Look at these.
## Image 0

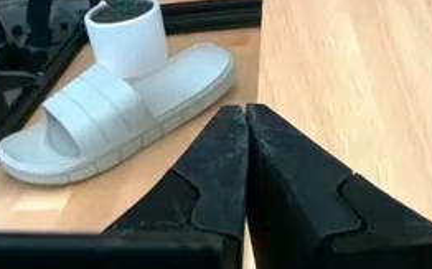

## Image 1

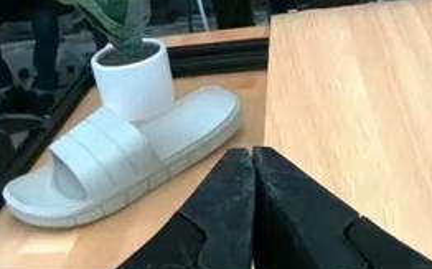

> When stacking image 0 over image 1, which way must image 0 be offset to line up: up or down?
down
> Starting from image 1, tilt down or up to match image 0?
down
